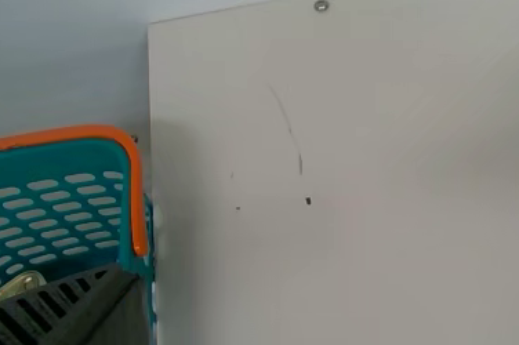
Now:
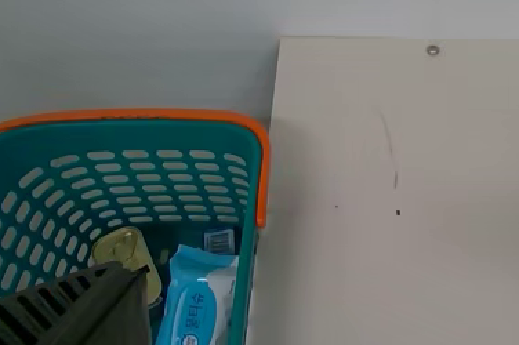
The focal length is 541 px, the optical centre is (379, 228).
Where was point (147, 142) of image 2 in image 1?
[11, 177]
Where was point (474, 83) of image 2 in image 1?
[373, 35]
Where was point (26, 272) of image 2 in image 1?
out of view
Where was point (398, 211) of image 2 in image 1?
[308, 200]
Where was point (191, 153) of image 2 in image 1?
[67, 179]
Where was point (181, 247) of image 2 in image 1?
hidden
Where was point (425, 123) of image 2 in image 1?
[325, 91]
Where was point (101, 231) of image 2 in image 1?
[0, 281]
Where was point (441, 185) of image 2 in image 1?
[352, 159]
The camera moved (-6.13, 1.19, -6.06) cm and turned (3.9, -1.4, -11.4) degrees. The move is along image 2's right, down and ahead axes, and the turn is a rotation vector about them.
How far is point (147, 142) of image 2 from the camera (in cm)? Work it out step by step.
Match in image 1: (11, 177)
Lens distortion: too large to triangulate
Depth by eye ≈ 51.7 cm
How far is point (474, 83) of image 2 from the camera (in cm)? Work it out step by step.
Match in image 1: (373, 35)
Lens distortion: small
With the camera's turn undone = (373, 35) rotated by (-3.9, 1.4, 11.4) degrees = (420, 79)
Parallax in x = 420 − 474 = -54 px
Pixels from centre = 420 − 379 = 41 px
Depth = (focal length × move right − pixels from centre × move ahead) ÷ parallax = (541 × (-6.13) − 41 × (-6.06)) ÷ (-54) = (-3316.33 − (-248.46)) ÷ (-54) = -3067.87 ÷ (-54) = 56.8 cm
